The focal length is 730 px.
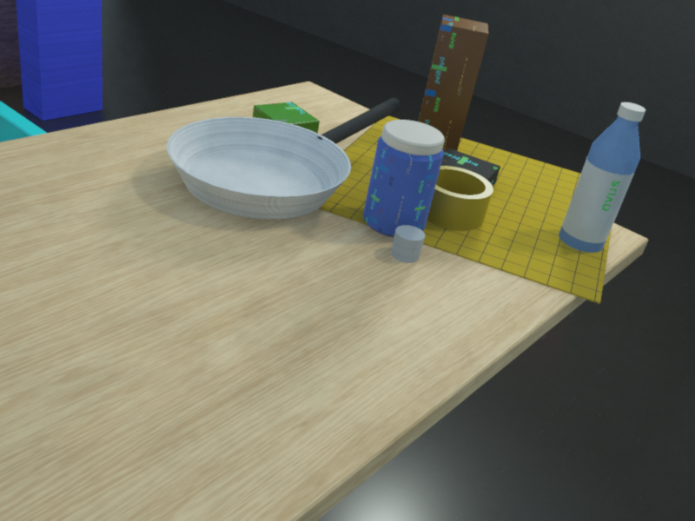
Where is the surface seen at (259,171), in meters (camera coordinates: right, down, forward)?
(-0.121, -0.123, 1.000)

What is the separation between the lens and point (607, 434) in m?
1.95

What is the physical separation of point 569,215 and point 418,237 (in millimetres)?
238

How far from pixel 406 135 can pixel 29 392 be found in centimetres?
49.6

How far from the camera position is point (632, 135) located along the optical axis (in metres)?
0.90

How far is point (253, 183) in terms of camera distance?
0.97 m

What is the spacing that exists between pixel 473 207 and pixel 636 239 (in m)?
0.27

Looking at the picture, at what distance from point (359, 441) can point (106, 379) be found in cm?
22.4

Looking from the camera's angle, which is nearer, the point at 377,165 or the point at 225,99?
the point at 377,165

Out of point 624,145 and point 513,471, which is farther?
point 513,471

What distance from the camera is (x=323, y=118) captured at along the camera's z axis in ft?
4.02

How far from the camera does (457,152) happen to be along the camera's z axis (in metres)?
1.11

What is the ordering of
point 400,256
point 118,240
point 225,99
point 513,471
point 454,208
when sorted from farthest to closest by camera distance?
point 513,471, point 225,99, point 454,208, point 400,256, point 118,240

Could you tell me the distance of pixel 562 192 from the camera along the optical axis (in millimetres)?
1125

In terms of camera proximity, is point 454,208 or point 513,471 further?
point 513,471

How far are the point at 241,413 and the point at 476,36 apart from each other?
2.303 ft

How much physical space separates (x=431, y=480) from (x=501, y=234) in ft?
3.02

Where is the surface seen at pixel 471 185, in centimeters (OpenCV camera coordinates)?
(17.2, -10.4, 100.8)

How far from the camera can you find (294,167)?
1031mm

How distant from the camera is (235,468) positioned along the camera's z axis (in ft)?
1.86

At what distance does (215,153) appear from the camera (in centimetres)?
102.4

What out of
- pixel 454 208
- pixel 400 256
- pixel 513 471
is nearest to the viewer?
pixel 400 256

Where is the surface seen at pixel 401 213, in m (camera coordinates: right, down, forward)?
(0.066, -0.058, 0.890)
